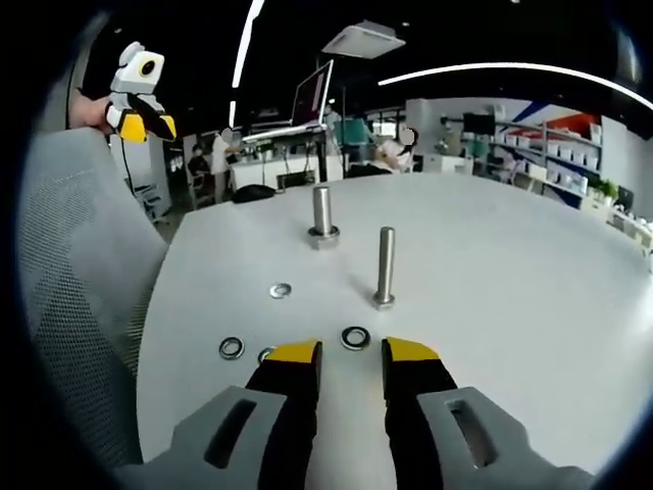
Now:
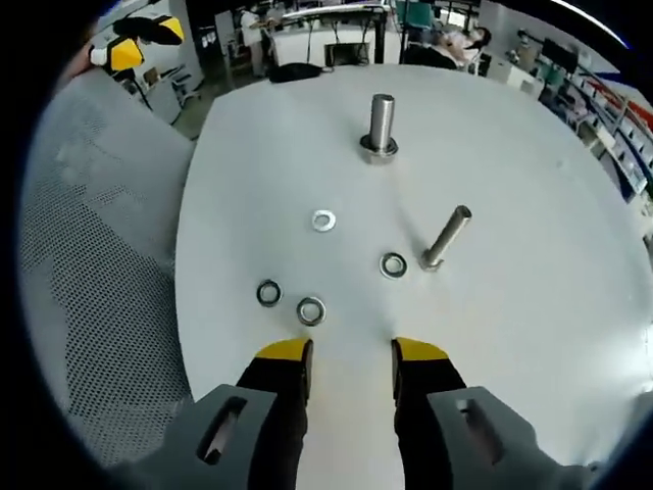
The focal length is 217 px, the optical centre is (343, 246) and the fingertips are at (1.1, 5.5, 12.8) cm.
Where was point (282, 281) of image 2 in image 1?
[243, 337]
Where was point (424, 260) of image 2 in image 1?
[376, 300]
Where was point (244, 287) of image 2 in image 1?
[206, 345]
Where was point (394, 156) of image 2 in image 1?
[338, 237]
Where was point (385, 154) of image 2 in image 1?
[329, 236]
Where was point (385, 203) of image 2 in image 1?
[334, 272]
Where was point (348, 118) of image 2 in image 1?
[298, 221]
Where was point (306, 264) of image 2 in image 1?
[266, 322]
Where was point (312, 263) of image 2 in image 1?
[272, 321]
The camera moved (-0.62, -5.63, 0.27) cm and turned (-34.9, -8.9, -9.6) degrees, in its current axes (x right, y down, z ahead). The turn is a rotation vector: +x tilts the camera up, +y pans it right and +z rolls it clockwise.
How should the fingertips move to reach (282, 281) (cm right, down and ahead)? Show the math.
Same point in image 1: (243, 337)
Lens distortion: too large to triangulate
Depth by eye: about 13.9 cm
Right of the camera: about -4.1 cm
Down from the camera: about 2.3 cm
Offset = (right, down, depth) - fingertips = (-4.1, 2.3, 13.9) - (1.1, 5.5, 12.8) = (-5.2, -3.2, 1.1) cm
If I closed now, would that point be between the fingertips? no
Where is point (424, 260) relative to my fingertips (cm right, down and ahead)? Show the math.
Same point in image 1: (376, 300)
Lens distortion: small
With the camera's turn undone = (376, 300) rotated by (34.9, 8.9, 9.6) degrees = (416, 171)
Parallax in y = 171 - 260 = -89 px
Pixels from centre = 171 - 246 = -75 px
Depth = (focal length * move down - pixels from centre * move ahead) / parallax = (217 * (-5.63) - (-75) * 0.27) / (-89) = (-1221.71 - (-20.25)) / (-89) = -1201.46 / (-89) = 13.5 cm
Right of the camera: about 5.3 cm
Down from the camera: about 1.0 cm
Offset = (right, down, depth) - fingertips = (5.3, 1.0, 13.5) - (1.1, 5.5, 12.8) = (4.2, -4.5, 0.7) cm
If I closed now, would that point be between the fingertips? no
